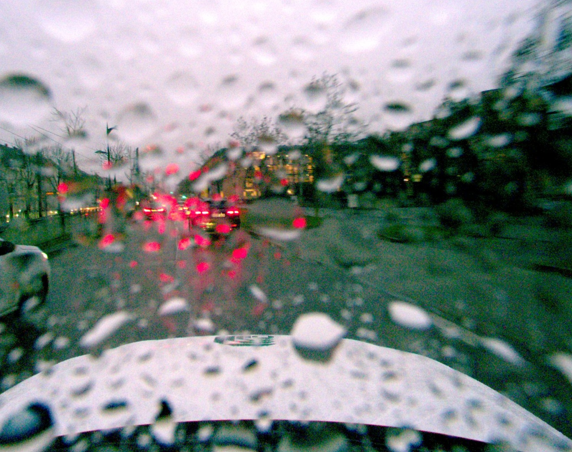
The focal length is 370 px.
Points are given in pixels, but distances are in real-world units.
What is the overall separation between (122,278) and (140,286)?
0.80 m

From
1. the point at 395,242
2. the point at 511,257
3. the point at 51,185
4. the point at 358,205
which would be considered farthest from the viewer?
the point at 51,185

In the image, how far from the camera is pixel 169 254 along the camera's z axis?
10.5m

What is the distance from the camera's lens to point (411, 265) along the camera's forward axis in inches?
322

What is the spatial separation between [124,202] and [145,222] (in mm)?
2547

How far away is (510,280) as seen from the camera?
6550 millimetres

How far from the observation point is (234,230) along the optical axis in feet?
44.4

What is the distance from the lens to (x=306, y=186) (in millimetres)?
56586

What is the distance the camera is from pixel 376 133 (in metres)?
31.7

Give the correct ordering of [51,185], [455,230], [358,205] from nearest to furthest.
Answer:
[455,230] → [358,205] → [51,185]

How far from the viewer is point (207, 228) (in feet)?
43.4

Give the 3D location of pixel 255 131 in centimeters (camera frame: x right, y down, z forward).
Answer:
(-268, -797, 3091)

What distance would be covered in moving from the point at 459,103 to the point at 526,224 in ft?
32.7

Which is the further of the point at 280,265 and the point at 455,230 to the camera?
the point at 455,230

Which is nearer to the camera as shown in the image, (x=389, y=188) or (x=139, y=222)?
(x=139, y=222)

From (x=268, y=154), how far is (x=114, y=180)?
1319cm

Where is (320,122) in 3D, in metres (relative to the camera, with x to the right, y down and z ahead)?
(1.85, -5.78, 20.84)

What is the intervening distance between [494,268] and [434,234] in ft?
16.1

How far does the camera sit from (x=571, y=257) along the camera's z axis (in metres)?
8.04

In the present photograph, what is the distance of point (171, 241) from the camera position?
1335 cm

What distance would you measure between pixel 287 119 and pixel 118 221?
521 inches

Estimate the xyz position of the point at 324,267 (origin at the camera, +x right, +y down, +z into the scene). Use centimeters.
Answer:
(78, 87, 833)

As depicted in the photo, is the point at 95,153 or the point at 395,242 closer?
the point at 395,242
